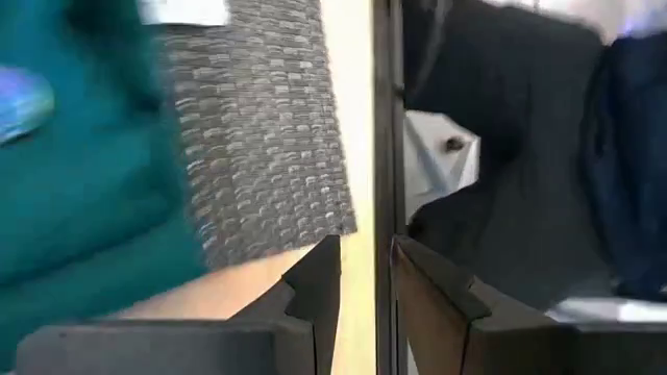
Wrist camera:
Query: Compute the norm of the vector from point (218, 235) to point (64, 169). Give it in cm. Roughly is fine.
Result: 5
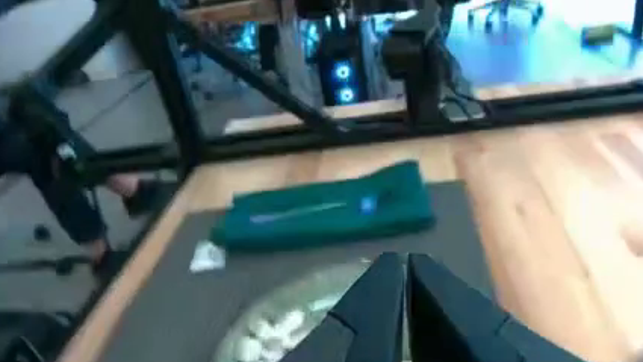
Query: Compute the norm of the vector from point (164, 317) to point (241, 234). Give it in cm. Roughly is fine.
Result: 12
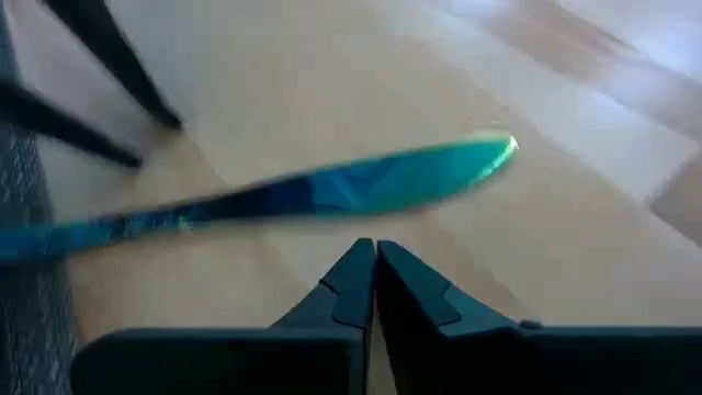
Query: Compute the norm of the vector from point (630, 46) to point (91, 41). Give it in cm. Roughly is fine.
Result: 18
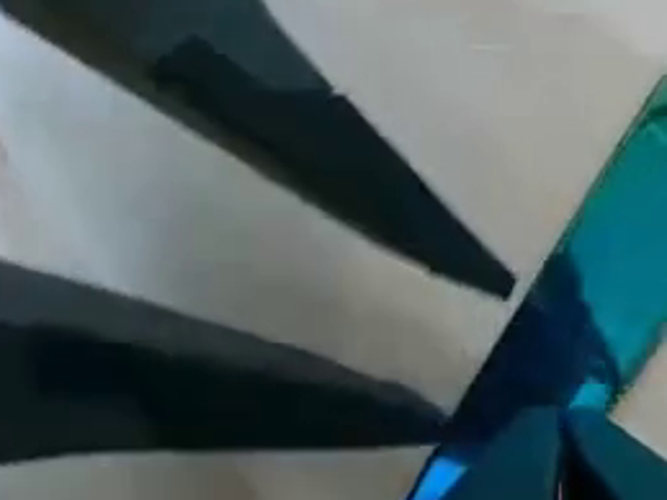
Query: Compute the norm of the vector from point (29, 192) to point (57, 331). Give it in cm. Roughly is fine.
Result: 9
